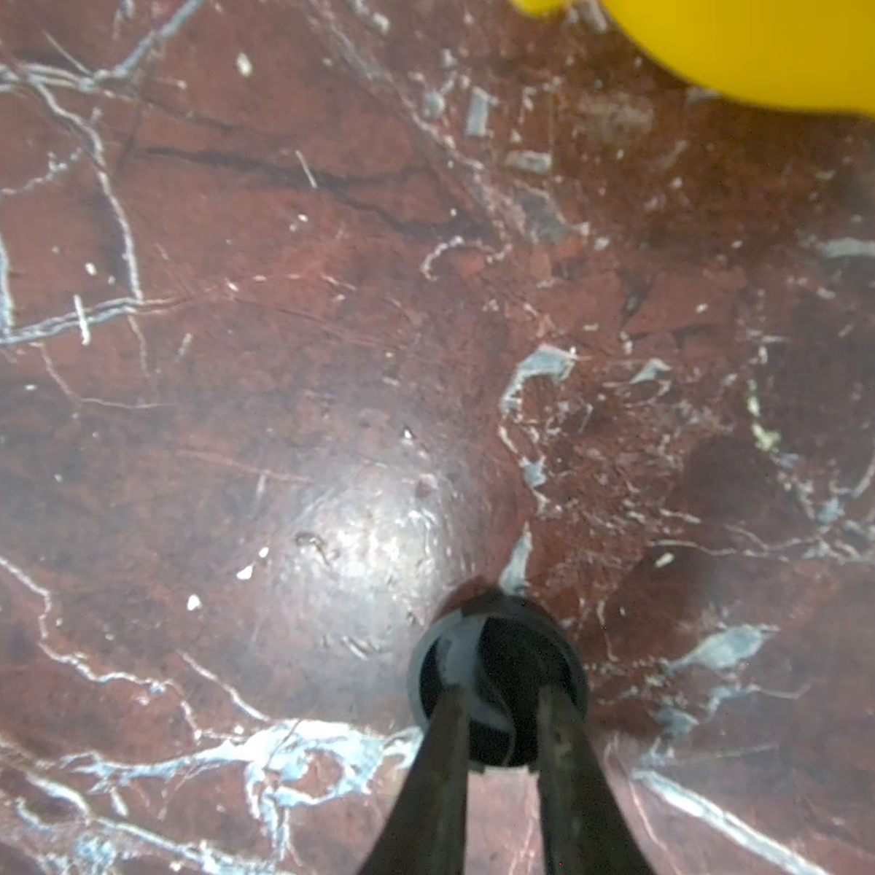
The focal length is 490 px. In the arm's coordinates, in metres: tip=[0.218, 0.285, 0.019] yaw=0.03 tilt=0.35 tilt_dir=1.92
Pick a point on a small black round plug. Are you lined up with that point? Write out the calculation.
Small black round plug: pixel (507, 636)
Where the gripper would land: (506, 693)
Error right in the image ≈ 0.000 m
Error up in the image ≈ 0.011 m
Image right, in the arm's axes = (cos(yaw), sin(yaw)) = (cos(0.03), sin(0.03)) = (1.000, 0.030)
Image up, in the arm's axes = (-sin(yaw), cos(yaw)) = (-0.030, 1.000)
Move = error right · image right + error up · image up = 0.000 · (1.000, 0.030) + 0.011 · (-0.030, 1.000) = (0.000, 0.011) m
New position = tip + move = (0.218, 0.285) + (0.000, 0.011) = (0.218, 0.296) m
Distance to move = √(0.000² + 0.011²) = 0.011 m
Lined up (within 0.02 m)? 0.011 < 0.02, so yes
